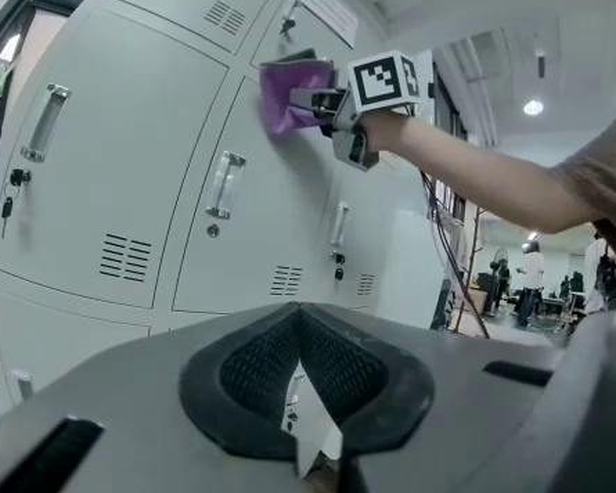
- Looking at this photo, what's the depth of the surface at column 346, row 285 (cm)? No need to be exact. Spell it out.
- fifty-six centimetres
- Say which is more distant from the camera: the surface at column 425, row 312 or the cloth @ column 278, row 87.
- the surface at column 425, row 312
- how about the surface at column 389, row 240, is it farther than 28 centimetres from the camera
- yes
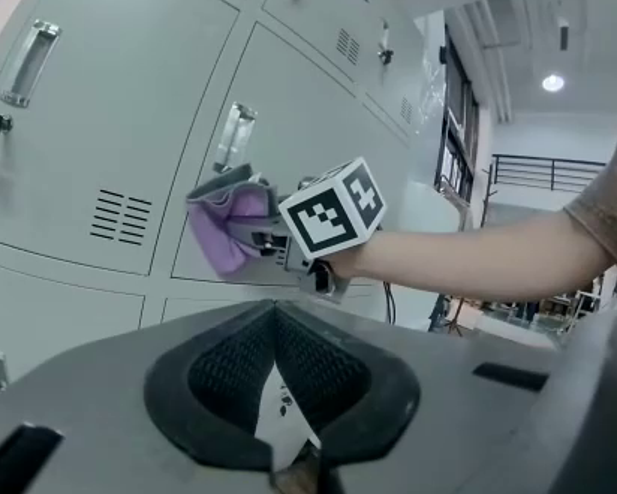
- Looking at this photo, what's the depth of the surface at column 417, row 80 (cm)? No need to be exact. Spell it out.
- fifty-nine centimetres
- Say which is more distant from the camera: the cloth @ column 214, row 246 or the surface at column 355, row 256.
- the cloth @ column 214, row 246
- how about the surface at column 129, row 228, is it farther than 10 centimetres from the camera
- yes
